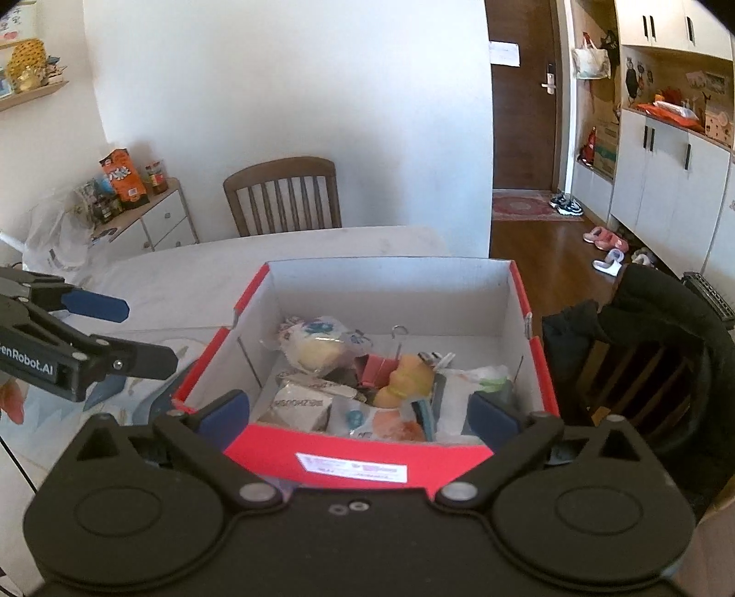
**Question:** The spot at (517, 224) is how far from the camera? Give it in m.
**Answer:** Approximately 2.292m.

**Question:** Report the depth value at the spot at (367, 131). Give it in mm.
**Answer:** It's about 1138mm away.

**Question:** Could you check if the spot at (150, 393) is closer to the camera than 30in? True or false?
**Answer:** true

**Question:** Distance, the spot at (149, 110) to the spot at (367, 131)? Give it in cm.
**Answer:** Straight line: 94.2cm.

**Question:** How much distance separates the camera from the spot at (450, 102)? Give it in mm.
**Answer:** Maybe 1037mm.

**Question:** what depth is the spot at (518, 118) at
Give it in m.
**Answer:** The depth is 2.332m.

